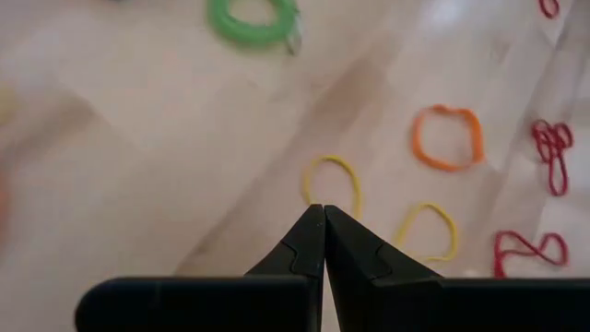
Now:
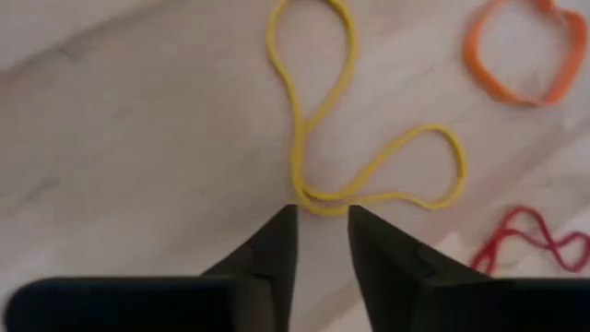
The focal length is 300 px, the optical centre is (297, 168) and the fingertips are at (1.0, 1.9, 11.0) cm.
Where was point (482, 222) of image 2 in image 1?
[483, 254]
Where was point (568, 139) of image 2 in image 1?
[503, 177]
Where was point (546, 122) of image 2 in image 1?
[481, 172]
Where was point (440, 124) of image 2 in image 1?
[424, 200]
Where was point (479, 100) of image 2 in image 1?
[438, 177]
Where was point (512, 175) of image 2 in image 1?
[483, 214]
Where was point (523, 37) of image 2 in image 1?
[443, 131]
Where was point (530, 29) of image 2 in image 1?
[445, 124]
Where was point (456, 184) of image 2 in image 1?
[453, 236]
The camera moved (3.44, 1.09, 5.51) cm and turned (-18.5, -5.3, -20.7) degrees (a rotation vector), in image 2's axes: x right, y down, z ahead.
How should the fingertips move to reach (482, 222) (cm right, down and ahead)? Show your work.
Same point in image 1: (483, 254)
Lens distortion: small
Without the rotation = (483, 254) rotated by (18.5, 5.3, 20.7) degrees = (482, 222)
Shift in x = 482 − 482 = 0 px, too small to triangulate
Estimated depth ≈ 14.5 cm
Right of the camera ≈ 9.1 cm
Down from the camera ≈ 2.6 cm
Offset = (right, down, depth) − fingertips = (9.1, 2.6, 14.5) − (1.0, 1.9, 11.0) = (8.1, 0.7, 3.5) cm
Would the fingertips close on that exact spot? no
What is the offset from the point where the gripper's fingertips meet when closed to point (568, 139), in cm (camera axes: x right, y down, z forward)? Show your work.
Same point in image 1: (503, 177)
Lens distortion: small
Without the rotation = (503, 177) rotated by (18.5, 5.3, 20.7) degrees = (547, 162)
Shift in y = 162 − 139 = 23 px
Pixels from centre = 162 − 168 = -6 px
Depth = (focal length × move down − pixels from centre × move ahead) / shift = (300 × 1.09 − (-6) × 5.51) / 23 = (327 − (-33.06)) / 23 = 360.06 / 23 = 15.7 cm
Right of the camera ≈ 14.4 cm
Down from the camera ≈ -1.5 cm
Offset = (right, down, depth) − fingertips = (14.4, -1.5, 15.7) − (1.0, 1.9, 11.0) = (13.4, -3.4, 4.7) cm
Would the fingertips close on that exact spot? no
